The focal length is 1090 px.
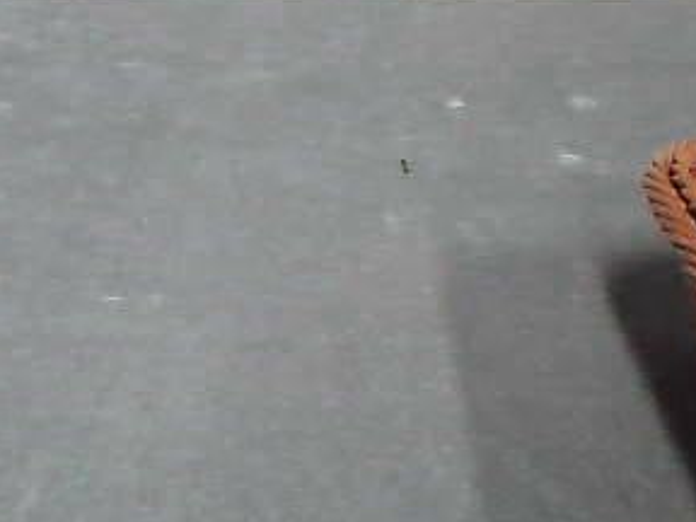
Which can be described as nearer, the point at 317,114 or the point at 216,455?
the point at 216,455

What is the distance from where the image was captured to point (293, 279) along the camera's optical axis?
413 millimetres

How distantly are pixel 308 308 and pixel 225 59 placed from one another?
0.893ft

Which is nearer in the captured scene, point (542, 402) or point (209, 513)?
point (209, 513)

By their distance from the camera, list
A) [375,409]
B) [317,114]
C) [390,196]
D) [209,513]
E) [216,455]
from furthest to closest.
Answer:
[317,114]
[390,196]
[375,409]
[216,455]
[209,513]

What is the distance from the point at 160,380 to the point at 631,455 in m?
0.148

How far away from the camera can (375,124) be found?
54.5 cm

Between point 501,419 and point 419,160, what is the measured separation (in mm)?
192

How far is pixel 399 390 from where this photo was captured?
35.5cm

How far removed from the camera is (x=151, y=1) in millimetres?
721

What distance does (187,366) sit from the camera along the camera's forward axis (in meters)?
0.361

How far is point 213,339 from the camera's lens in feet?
1.235

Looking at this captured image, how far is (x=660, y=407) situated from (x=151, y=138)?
10.96 inches

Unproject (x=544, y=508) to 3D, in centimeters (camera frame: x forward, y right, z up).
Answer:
(30.8, 5.5, -7.0)

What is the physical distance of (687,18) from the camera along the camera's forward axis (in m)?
0.699

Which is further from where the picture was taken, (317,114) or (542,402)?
(317,114)

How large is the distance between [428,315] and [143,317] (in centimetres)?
10.2

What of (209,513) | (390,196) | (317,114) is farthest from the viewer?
(317,114)

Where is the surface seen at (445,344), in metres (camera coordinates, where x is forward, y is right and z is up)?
(0.379, 0.033, -0.029)

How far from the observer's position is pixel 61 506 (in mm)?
298

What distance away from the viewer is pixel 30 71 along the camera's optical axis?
606mm

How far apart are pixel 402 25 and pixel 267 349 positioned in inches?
14.10

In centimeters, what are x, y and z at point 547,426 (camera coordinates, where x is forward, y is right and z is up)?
(34.1, 6.1, -5.1)
